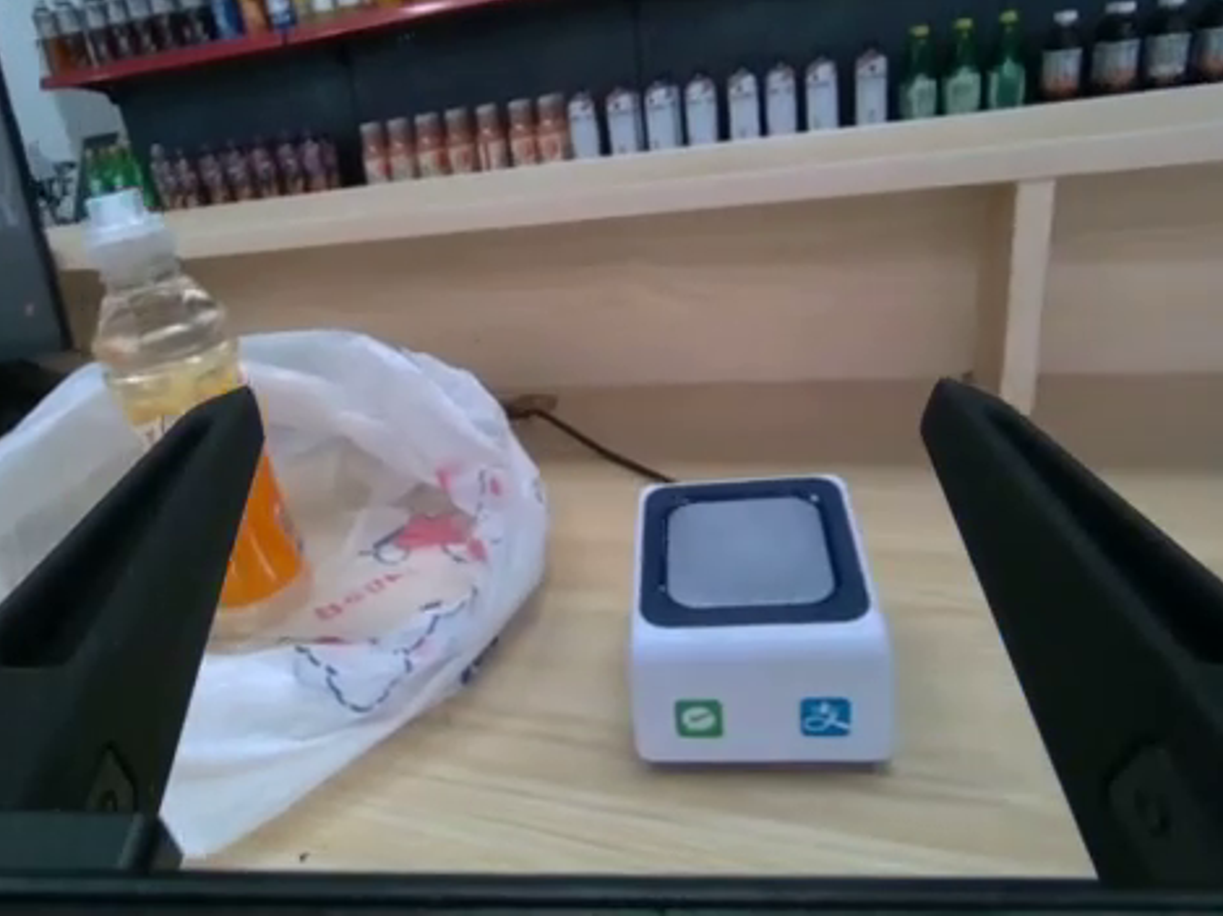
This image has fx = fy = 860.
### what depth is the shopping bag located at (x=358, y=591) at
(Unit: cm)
48.4

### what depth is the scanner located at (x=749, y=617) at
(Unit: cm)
32.4

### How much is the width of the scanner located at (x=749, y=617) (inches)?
3.6

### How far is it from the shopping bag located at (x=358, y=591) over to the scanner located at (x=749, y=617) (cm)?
24.2

